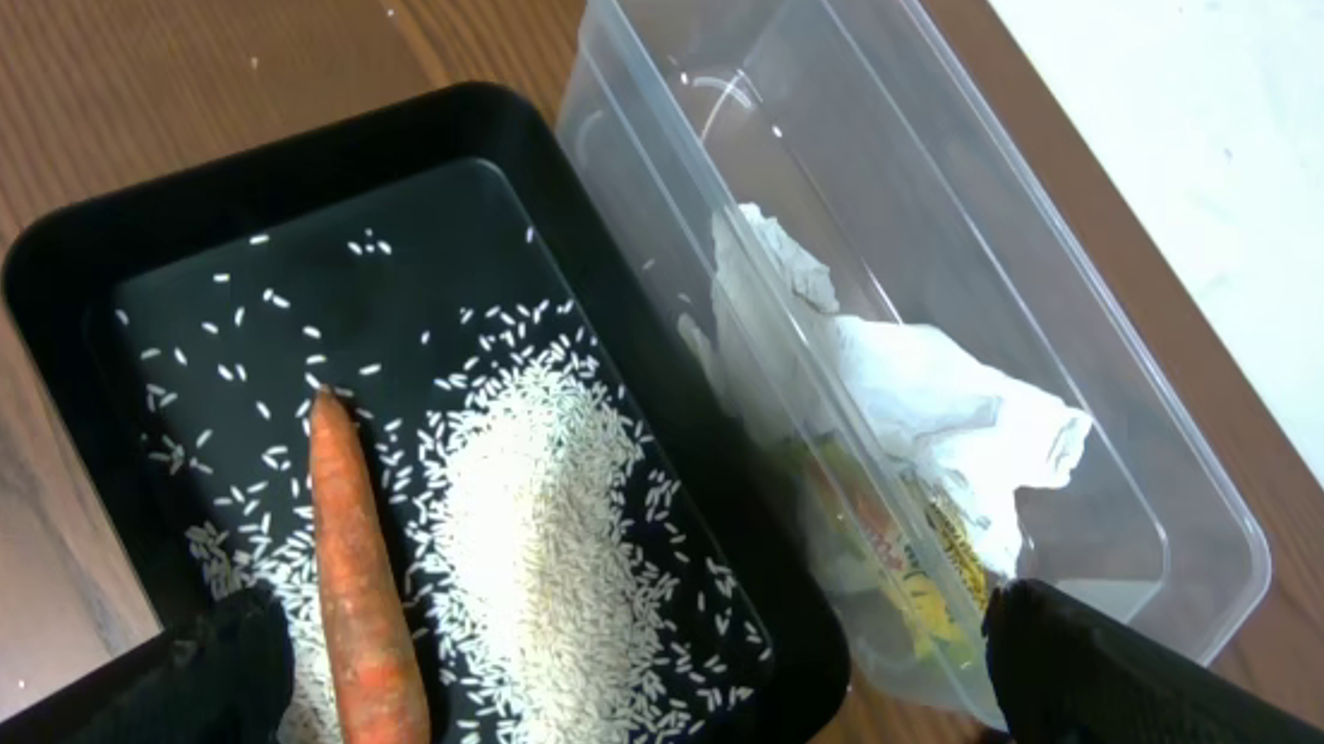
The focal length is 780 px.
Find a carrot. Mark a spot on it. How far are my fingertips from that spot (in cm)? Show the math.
Where the fingertips would meet: pixel (626, 627), depth ~ 9.5 cm
Carrot: pixel (375, 673), depth ~ 24.0 cm
Ahead = object depth - fingertip depth = 24.0 - 9.5 = 14.5 cm
Right of the fingertips ~ -7.9 cm
Down from the fingertips ~ 6.6 cm
Straight-line distance = sqrt(ahead**2 + right**2 + down**2) = sqrt(14.5**2 + (-7.9)**2 + 6.6**2) = 17.8 cm
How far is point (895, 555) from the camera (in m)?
0.255
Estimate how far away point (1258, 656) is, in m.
0.392
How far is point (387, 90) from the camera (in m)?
0.339
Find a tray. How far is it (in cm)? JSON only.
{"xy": [348, 243], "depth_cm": 30.8}
